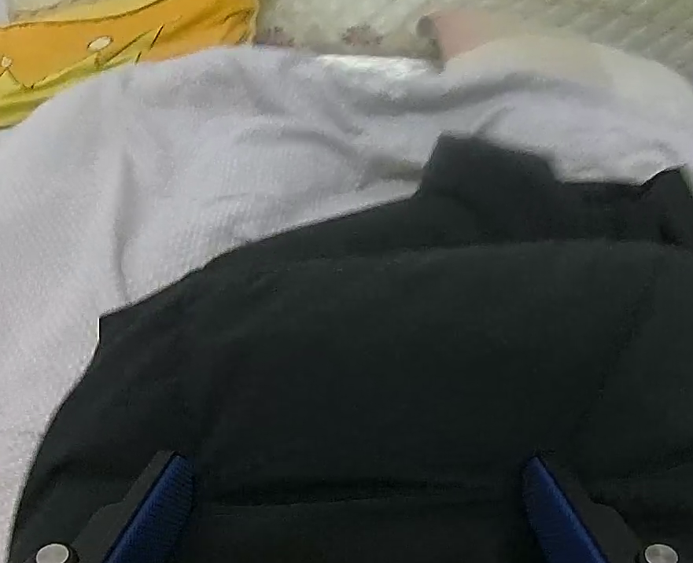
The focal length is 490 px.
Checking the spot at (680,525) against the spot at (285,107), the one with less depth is the spot at (680,525).
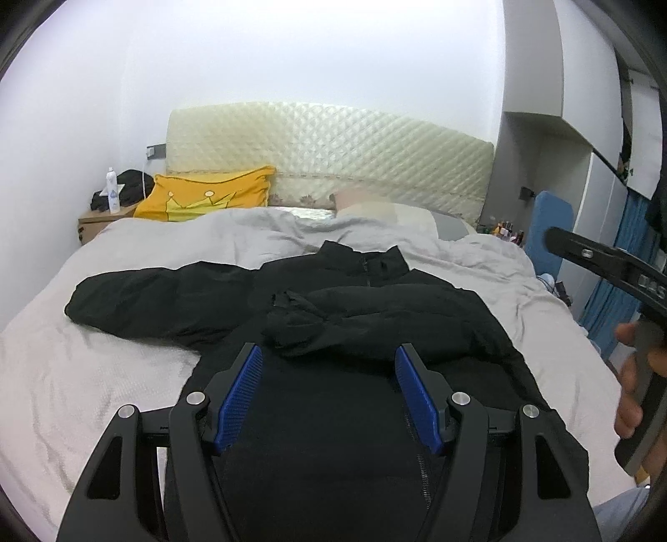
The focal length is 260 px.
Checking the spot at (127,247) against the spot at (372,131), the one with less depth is the spot at (127,247).
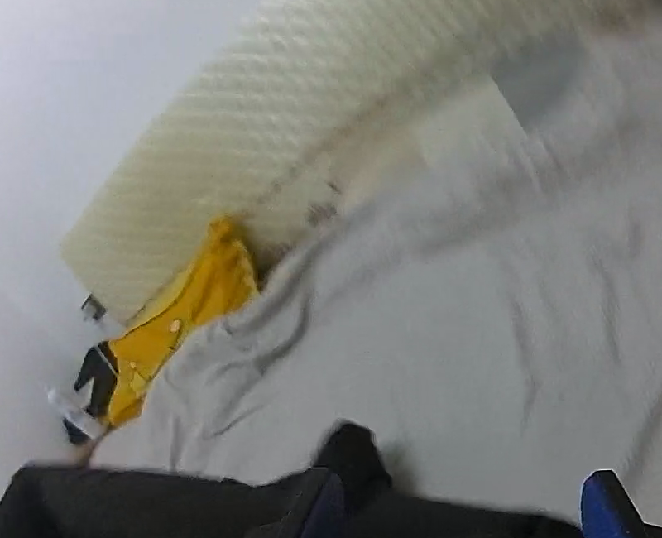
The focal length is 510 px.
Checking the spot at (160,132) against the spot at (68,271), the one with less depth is the spot at (160,132).
